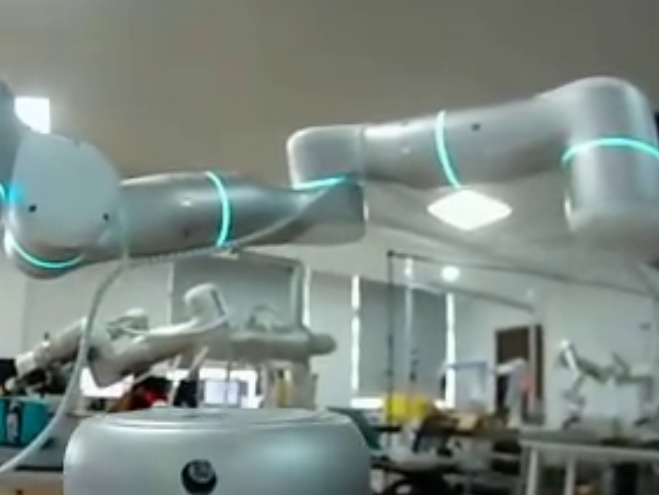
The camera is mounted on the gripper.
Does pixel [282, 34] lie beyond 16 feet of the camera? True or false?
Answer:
False
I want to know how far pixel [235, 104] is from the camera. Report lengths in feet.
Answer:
Around 9.5 feet
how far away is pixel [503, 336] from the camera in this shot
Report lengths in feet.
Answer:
Around 16.5 feet
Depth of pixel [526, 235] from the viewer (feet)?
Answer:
Around 15.3 feet
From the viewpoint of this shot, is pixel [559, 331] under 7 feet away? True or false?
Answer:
False
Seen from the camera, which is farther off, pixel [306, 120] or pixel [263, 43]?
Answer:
Pixel [306, 120]
